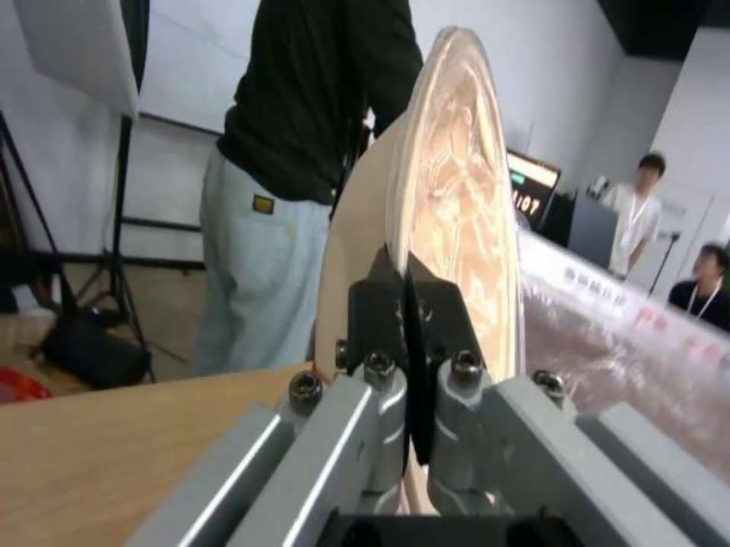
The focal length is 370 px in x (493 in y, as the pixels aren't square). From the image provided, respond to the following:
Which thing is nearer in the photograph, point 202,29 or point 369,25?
point 369,25

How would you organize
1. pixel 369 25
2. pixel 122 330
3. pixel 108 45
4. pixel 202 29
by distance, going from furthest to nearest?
pixel 202 29
pixel 122 330
pixel 108 45
pixel 369 25

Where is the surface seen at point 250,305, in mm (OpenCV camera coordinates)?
(-275, 55, 918)

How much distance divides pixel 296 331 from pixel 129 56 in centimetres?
86.5

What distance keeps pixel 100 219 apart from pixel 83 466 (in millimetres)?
2215

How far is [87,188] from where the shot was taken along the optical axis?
6.930ft

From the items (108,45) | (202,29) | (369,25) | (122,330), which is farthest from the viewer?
(202,29)

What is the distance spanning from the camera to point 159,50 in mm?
2046

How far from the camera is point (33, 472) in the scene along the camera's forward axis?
0.382 metres

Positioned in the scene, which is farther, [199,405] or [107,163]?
[107,163]

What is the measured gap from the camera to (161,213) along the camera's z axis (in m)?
2.378

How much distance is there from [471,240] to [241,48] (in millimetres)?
2451

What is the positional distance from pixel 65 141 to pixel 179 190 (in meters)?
0.600

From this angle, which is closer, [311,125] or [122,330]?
[311,125]

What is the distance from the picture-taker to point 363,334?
0.106 meters

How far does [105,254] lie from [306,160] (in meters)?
1.960

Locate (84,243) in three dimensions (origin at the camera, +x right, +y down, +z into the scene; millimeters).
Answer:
(-1634, -144, 2174)

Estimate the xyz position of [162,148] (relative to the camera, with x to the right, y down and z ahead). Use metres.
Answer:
(-1.225, -0.588, 2.270)

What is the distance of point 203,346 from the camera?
3.464ft

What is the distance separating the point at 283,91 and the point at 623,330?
71.1 cm

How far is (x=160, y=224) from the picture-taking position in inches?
90.87

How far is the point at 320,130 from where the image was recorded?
865 mm

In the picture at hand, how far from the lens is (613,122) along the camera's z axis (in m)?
4.914
